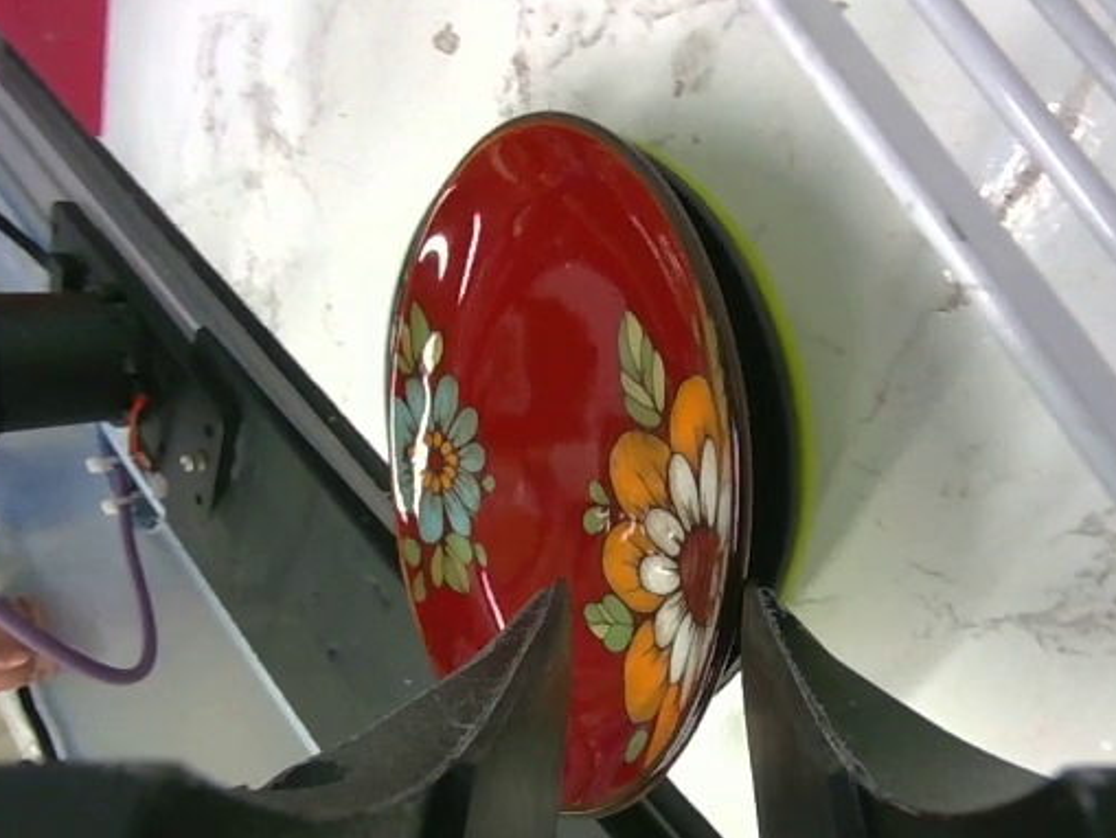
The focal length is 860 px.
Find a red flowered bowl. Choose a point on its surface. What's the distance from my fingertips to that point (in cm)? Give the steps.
Where the fingertips would meet: pixel (655, 609), depth ≈ 14.9 cm
Red flowered bowl: pixel (571, 409), depth ≈ 21.9 cm
Ahead = object depth − fingertip depth = 21.9 − 14.9 = 7.0 cm
Right of the fingertips ≈ -2.2 cm
Down from the fingertips ≈ -4.1 cm
Total distance = √(ahead² + right² + down²) = √(7.0² + (-2.2)² + (-4.1)²) = 8.4 cm
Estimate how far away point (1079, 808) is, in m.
0.036
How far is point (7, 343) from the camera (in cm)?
36.4
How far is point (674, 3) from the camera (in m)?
0.197
